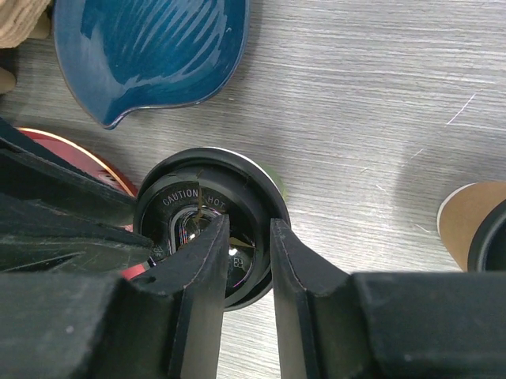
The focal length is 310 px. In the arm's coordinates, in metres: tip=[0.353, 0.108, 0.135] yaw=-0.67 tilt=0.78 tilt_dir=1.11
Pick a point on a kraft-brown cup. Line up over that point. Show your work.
Kraft-brown cup: at (471, 215)
Where the gripper would land: (248, 226)
Gap right in the image ≈ 0.121 m
Gap up in the image ≈ 0.000 m
Image right, in the arm's axes = (cos(yaw), sin(yaw)) = (cos(-0.67), sin(-0.67)) = (0.784, -0.621)
Image up, in the arm's axes = (-sin(yaw), cos(yaw)) = (0.621, 0.784)
Move = gap right × image right + gap up × image up = 0.121 × (0.784, -0.621) + 0.000 × (0.621, 0.784) = (0.095, -0.075) m
New position = tip + move = (0.353, 0.108) + (0.095, -0.075) = (0.448, 0.033) m
Length of the move = √(0.095² + (-0.075)²) = 0.121 m
Lined up before moving (within 0.02 m)? 0.121 ≥ 0.02, so no
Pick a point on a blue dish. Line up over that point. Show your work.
Blue dish: at (132, 54)
Where the gripper would land: (248, 226)
Gap right in the image ≈ -0.125 m
Gap up in the image ≈ 0.118 m
Image right, in the arm's axes = (cos(yaw), sin(yaw)) = (cos(-0.67), sin(-0.67)) = (0.784, -0.621)
Image up, in the arm's axes = (-sin(yaw), cos(yaw)) = (0.621, 0.784)
Move = gap right × image right + gap up × image up = -0.125 × (0.784, -0.621) + 0.118 × (0.621, 0.784) = (-0.025, 0.170) m
New position = tip + move = (0.353, 0.108) + (-0.025, 0.170) = (0.328, 0.278) m
Length of the move = √((-0.025)² + 0.170²) = 0.172 m
Lined up before moving (within 0.02 m)? 0.172 ≥ 0.02, so no
